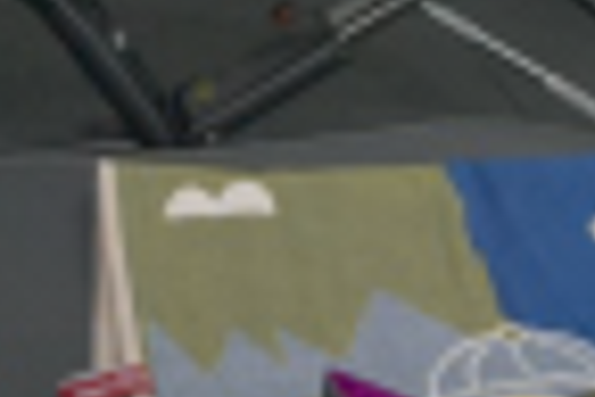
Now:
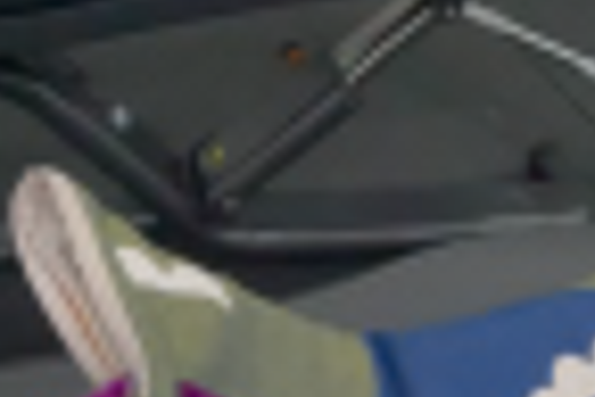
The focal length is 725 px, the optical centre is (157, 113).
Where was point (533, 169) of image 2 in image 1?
hidden
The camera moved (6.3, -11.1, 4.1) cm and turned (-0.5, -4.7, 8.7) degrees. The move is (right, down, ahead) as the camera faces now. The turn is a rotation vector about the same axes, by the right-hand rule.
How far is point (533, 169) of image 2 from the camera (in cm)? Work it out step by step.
In image 1: hidden, so can't triangulate
Estimated depth ≈ 125.6 cm
